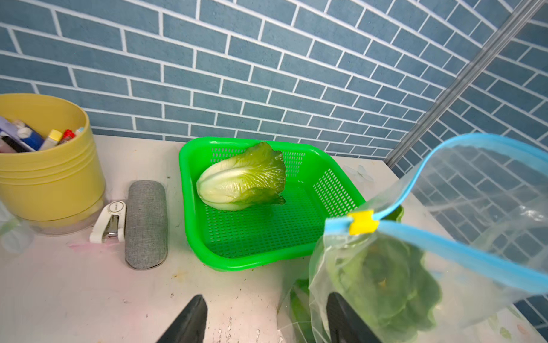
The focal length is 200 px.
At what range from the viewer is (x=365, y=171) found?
766 mm

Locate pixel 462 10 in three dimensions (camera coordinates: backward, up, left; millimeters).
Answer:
(-543, 373, -468)

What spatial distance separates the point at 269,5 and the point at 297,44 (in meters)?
0.095

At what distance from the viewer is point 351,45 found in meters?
0.509

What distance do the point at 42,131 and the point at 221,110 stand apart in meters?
0.322

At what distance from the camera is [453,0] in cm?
51.7

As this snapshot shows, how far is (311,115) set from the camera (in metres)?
0.616

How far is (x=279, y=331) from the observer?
1.004ft

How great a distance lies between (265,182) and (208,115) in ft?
0.823

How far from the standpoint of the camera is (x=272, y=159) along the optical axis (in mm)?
396

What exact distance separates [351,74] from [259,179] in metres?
0.394

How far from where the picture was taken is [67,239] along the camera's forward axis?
0.285 metres

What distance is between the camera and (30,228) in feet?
0.909

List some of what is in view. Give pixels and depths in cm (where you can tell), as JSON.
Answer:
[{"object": "zipper bag", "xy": [451, 238]}, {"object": "yellow cup", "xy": [44, 182], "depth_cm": 22.1}, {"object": "pens", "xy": [23, 136]}, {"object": "white stapler", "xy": [108, 221], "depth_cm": 30.5}]

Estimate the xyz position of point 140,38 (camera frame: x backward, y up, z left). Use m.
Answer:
(-0.374, 0.229, 0.247)

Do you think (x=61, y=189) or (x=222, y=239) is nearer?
(x=61, y=189)

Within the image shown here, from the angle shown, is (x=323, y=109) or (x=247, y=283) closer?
(x=247, y=283)

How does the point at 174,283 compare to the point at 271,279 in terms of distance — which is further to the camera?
the point at 271,279
